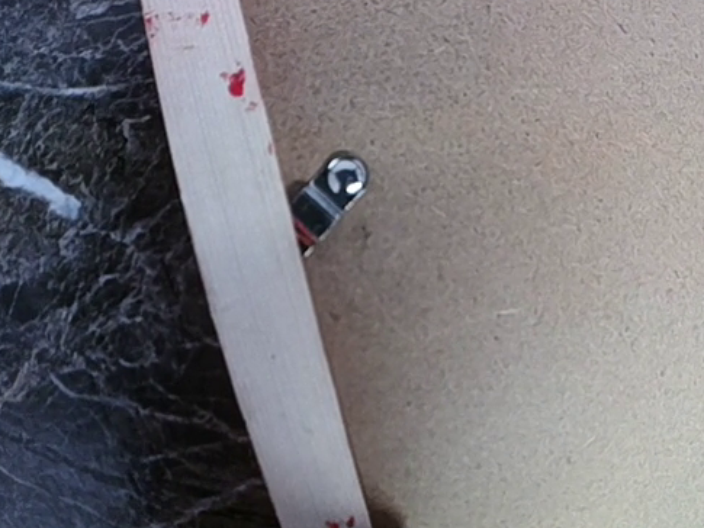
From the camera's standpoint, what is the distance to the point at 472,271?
91 mm

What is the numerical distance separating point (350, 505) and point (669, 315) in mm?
81

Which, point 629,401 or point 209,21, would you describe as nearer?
point 209,21

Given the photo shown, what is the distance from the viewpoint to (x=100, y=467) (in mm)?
90

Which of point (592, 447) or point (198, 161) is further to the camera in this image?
point (592, 447)

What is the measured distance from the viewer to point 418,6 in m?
0.088

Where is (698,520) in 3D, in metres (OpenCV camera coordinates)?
(0.100, 0.071, 0.105)

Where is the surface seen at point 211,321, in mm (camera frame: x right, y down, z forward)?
(-27, 11, 92)

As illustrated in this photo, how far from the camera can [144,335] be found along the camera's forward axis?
90 millimetres

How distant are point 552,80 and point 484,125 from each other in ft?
0.063

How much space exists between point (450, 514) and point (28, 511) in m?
0.095

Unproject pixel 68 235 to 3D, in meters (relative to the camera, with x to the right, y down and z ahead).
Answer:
(-0.055, -0.006, 0.086)

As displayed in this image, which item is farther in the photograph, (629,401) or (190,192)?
(629,401)

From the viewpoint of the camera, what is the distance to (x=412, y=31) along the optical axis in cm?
8.7

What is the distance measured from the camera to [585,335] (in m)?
0.095

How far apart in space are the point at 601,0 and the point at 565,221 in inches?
2.09

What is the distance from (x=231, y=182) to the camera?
7.6cm

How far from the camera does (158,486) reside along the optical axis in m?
0.092

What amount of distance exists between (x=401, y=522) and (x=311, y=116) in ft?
0.269

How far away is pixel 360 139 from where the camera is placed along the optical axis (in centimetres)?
8.7

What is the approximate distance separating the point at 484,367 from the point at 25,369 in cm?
9.3
